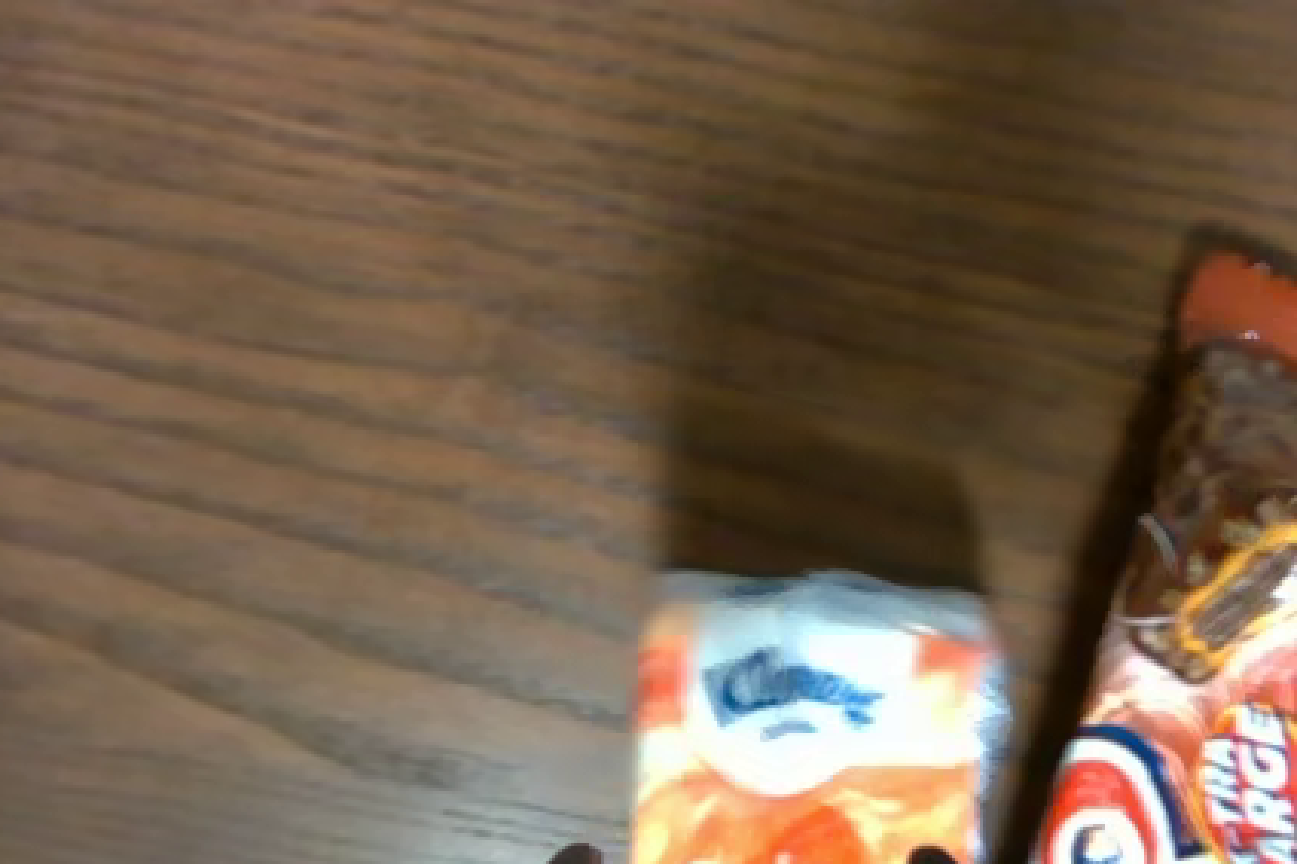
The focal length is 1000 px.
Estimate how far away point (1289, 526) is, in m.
0.141
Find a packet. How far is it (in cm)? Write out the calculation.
Location: (819, 718)
Edge pixels: (635, 826), (979, 848)
Size in pixels = √((979 - 635)² + (848 - 826)²) = 345 px
True size ≈ 5.0 cm
Depth = focal length × true size / size in pixels = 1000 × 5.0 / 345 = 14.5 cm
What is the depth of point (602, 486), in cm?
16.6
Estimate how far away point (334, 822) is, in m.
0.171
